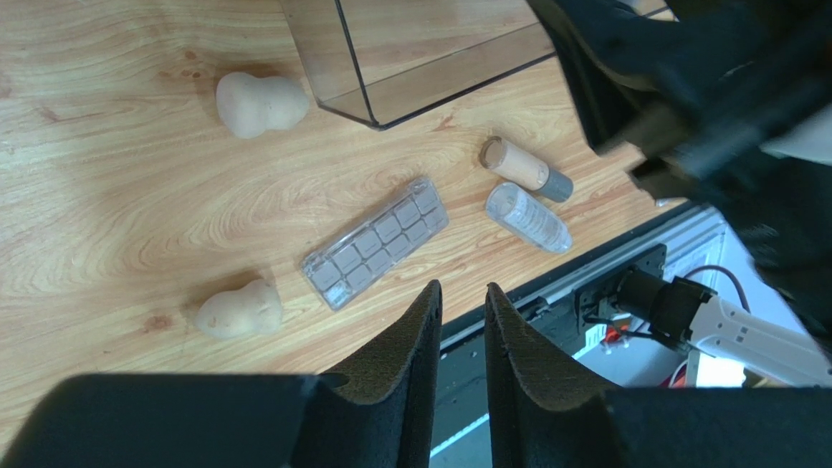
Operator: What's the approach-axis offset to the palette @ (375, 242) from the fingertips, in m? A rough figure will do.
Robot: 0.16 m.
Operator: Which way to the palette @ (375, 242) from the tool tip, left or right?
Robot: Left.
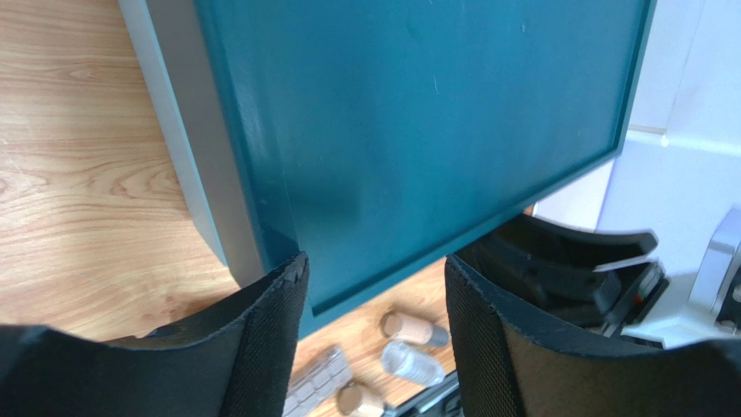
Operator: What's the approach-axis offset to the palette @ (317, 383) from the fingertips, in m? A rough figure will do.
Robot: 0.04 m.
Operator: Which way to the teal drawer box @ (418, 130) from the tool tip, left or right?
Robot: Right.
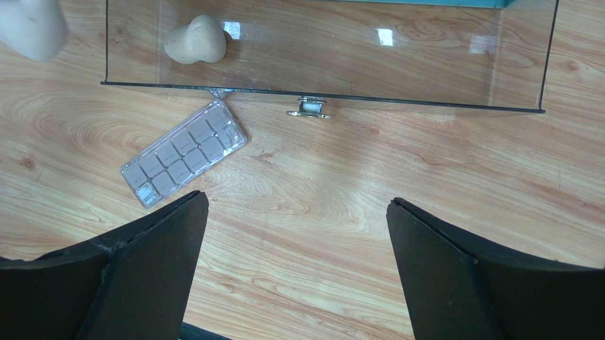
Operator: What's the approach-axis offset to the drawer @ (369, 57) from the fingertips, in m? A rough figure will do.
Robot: 0.18 m.
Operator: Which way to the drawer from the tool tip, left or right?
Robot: Right.
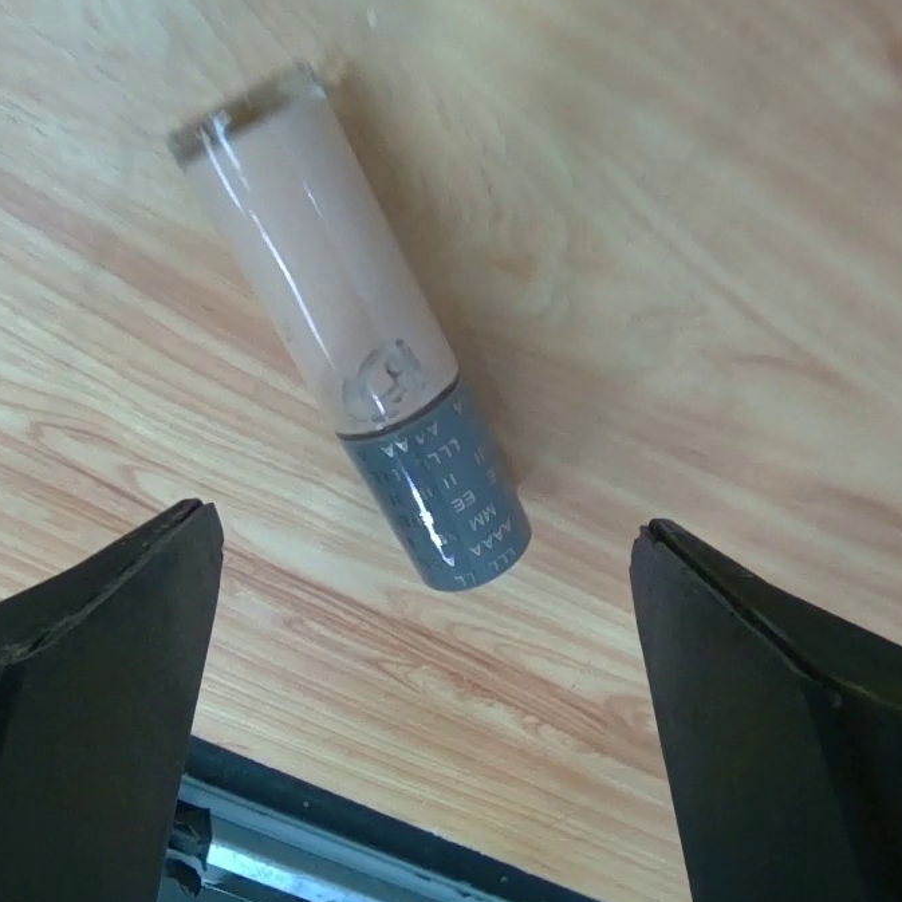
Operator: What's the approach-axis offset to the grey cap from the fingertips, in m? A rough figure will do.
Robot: 0.03 m.
